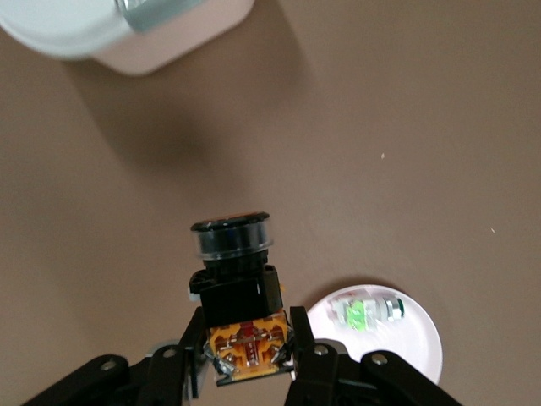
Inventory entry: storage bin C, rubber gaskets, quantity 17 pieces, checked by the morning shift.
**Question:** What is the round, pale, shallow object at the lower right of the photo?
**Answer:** It is a small plate.

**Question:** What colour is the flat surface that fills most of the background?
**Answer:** Brown

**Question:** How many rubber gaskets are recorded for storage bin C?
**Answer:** The entry records 17 pieces.

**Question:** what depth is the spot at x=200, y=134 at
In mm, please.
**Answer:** 390 mm

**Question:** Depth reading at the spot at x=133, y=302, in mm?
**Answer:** 402 mm

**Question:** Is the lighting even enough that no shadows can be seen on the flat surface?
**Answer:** No, soft shadows are visible on the surface.

